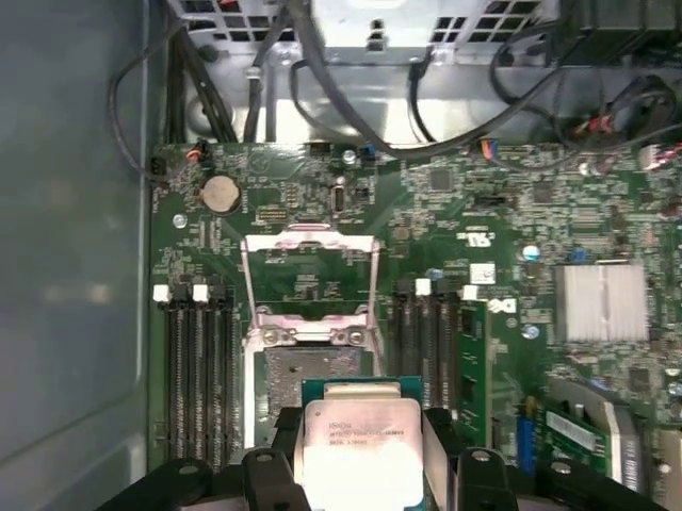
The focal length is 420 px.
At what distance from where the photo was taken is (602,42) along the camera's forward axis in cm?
17.6

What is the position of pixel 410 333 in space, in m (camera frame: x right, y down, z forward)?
(0.039, 0.040, 0.231)

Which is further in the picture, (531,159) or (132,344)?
(531,159)

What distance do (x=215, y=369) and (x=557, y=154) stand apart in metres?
0.227

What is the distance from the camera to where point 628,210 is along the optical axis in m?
0.239

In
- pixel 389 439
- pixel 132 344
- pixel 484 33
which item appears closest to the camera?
pixel 389 439

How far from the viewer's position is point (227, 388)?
228 millimetres

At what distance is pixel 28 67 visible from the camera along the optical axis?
0.453 ft

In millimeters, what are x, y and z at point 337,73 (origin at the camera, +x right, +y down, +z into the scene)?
(-1, -113, 255)

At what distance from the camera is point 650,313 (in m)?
0.235

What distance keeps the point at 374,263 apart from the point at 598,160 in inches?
5.59

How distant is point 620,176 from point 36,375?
0.297m

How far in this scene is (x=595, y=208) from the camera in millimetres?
238

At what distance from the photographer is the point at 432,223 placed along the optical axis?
0.777 feet

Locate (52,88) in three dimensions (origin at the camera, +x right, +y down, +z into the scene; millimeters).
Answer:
(-104, -62, 152)

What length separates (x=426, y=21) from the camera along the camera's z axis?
159 mm

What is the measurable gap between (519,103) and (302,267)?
14.6 cm

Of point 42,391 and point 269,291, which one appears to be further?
point 269,291

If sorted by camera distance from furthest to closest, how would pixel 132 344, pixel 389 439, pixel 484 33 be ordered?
pixel 484 33 → pixel 132 344 → pixel 389 439

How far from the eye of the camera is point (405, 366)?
230mm

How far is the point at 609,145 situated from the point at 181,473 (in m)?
0.261

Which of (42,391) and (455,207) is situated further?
(455,207)
